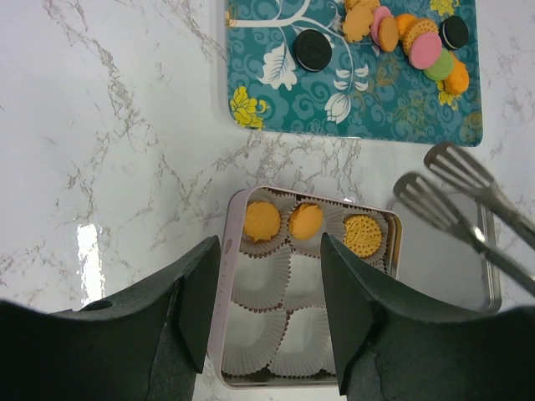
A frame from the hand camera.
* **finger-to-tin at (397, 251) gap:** 25.2 cm
